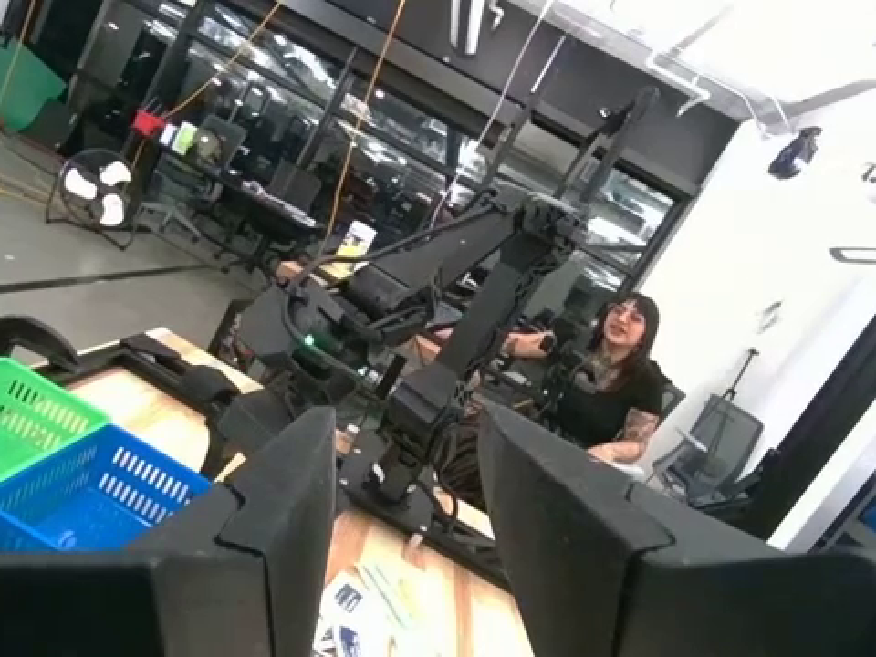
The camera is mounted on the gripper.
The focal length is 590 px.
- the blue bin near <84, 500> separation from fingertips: 45cm.
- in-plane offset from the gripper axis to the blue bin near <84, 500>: 23cm left, then 23cm down.
